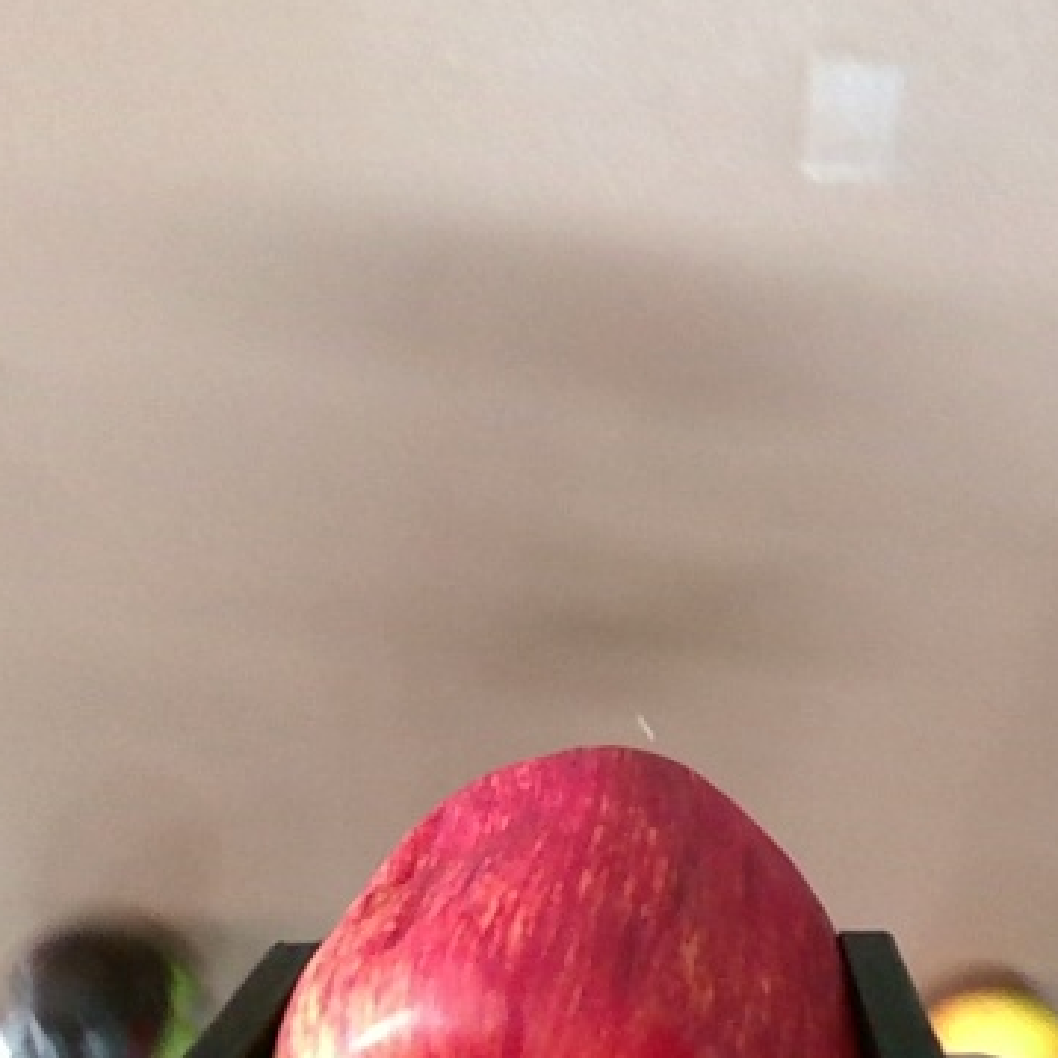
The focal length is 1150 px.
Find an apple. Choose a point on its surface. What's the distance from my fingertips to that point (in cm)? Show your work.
Where the fingertips would meet: pixel (584, 983), depth ≈ 16.4 cm
Apple: pixel (568, 1000), depth ≈ 11.4 cm
Forward = object depth − fingertip depth = 11.4 − 16.4 = -5.0 cm
Right of the fingertips ≈ 0.2 cm
Down from the fingertips ≈ -1.7 cm
Straight-line distance = √(forward² + right² + down²) = √((-5.0)² + 0.2² + (-1.7)²) = 5.3 cm
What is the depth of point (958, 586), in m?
0.349
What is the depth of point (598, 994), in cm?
11.4
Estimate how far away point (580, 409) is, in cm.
33.1
